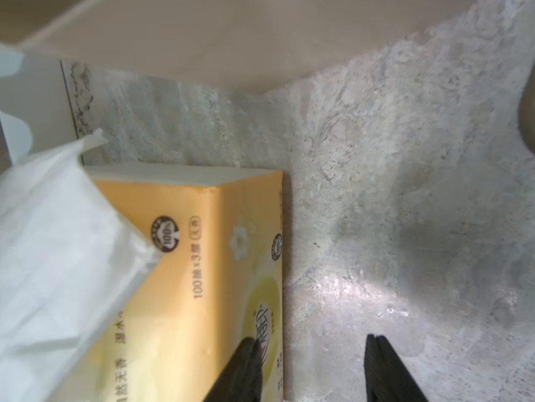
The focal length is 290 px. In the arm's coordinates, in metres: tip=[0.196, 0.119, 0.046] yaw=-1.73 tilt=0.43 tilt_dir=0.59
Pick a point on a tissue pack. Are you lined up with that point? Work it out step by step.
Tissue pack: at (199, 271)
Going straight down, the gripper lands at: (338, 285)
Gap right in the image ≈ -0.037 m
Gap up in the image ≈ 0.022 m
Image right, in the arm's axes = (cos(yaw), sin(yaw)) = (cos(-1.73), sin(-1.73)) = (-0.159, -0.987)
Image up, in the arm's axes = (-sin(yaw), cos(yaw)) = (0.987, -0.159)
Move = gap right × image right + gap up × image up = -0.037 × (-0.159, -0.987) + 0.022 × (0.987, -0.159) = (0.028, 0.033) m
Target = tip + move = (0.196, 0.119) + (0.028, 0.033) = (0.224, 0.152) m
Distance to move = √(0.028² + 0.033²) = 0.043 m
Lined up (within 0.02 m)? 0.043 ≥ 0.02, so no
